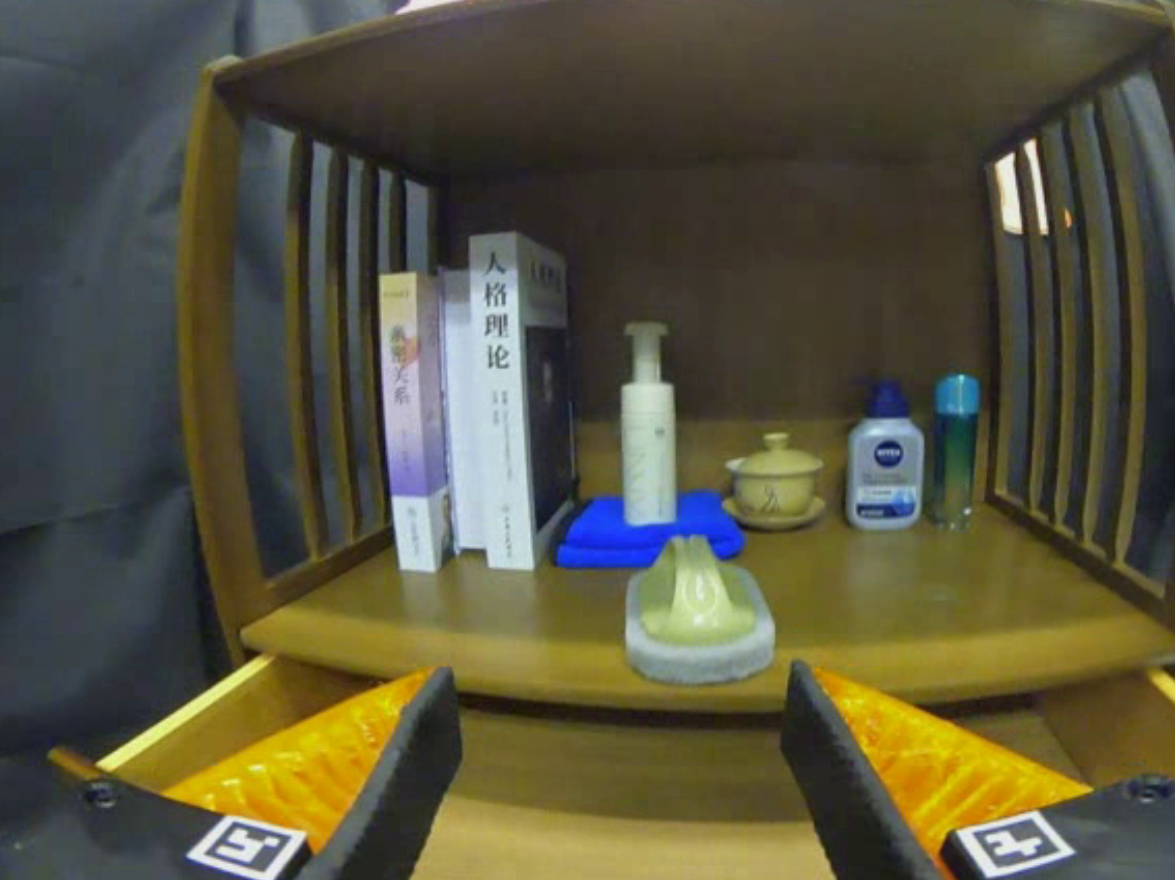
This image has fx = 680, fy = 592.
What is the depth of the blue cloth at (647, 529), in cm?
48.6
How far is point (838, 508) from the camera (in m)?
0.586
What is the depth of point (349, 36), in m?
0.277
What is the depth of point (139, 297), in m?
0.746
